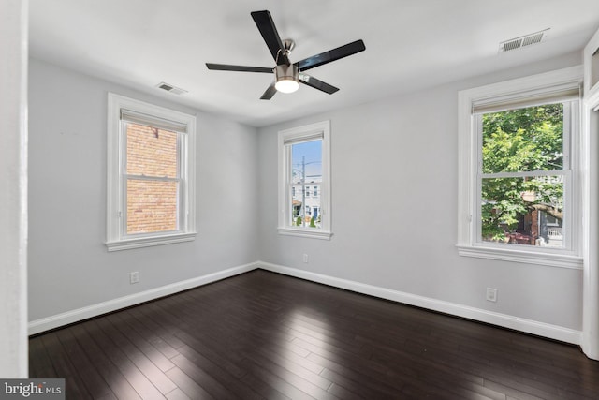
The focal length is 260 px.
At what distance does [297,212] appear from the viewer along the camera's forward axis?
14.7 feet

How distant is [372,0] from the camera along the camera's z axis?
1.80 m

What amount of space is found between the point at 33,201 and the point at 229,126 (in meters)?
2.65

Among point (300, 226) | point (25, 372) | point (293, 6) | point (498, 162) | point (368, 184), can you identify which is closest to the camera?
point (25, 372)

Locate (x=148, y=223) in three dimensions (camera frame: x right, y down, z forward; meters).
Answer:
(-1.98, 0.31, 3.38)

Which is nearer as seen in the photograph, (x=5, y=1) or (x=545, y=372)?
(x=5, y=1)

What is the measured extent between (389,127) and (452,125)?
0.72m

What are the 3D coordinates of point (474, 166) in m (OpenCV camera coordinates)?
(1.94, -0.37, 2.86)

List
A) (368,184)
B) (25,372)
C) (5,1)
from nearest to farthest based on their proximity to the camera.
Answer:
(5,1), (25,372), (368,184)

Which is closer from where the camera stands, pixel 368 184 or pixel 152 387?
pixel 152 387

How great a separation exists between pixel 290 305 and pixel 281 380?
1.29 meters

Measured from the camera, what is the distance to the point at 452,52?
7.86ft

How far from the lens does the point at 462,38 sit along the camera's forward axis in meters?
2.19

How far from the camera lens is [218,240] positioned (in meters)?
4.18

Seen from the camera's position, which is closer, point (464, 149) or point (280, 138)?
point (464, 149)

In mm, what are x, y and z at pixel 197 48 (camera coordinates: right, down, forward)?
(-911, -1360, 2320)

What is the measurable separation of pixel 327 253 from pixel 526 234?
7.76 ft

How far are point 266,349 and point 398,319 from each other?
149 centimetres

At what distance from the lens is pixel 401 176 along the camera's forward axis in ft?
10.8

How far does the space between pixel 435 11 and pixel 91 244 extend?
3.90 metres

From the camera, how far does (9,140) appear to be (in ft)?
0.88

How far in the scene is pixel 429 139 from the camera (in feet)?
10.2

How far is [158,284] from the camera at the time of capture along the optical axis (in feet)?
11.2
